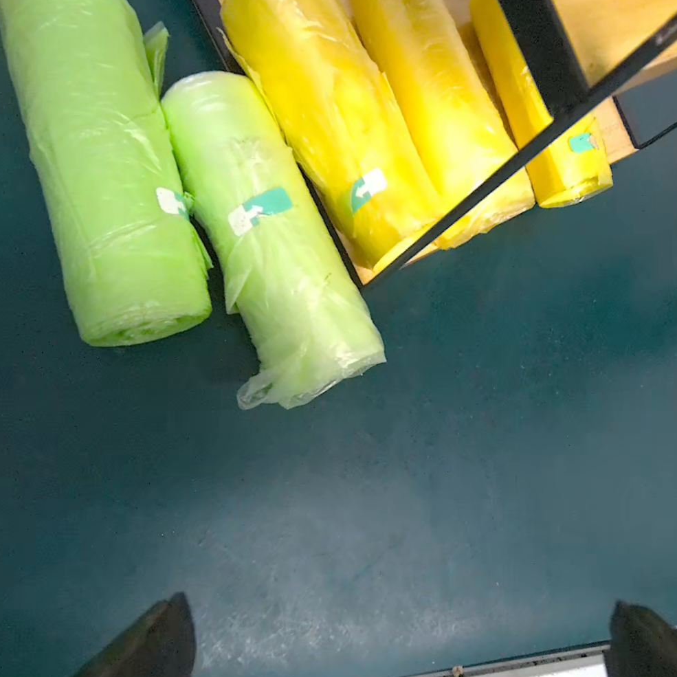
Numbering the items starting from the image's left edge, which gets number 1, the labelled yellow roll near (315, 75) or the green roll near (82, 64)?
The green roll.

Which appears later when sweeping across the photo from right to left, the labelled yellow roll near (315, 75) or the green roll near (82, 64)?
The green roll.

